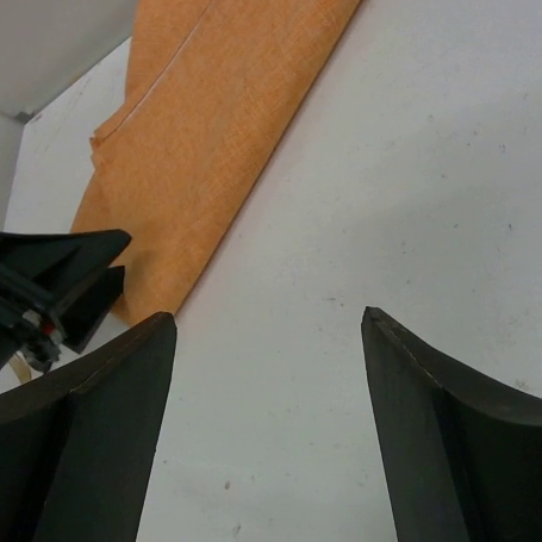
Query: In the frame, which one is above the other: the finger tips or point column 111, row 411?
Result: the finger tips
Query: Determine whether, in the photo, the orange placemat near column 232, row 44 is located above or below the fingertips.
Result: above
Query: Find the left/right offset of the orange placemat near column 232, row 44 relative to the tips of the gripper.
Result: left by 3.8 cm
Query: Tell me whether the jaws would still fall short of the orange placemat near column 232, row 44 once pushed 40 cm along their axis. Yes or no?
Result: no
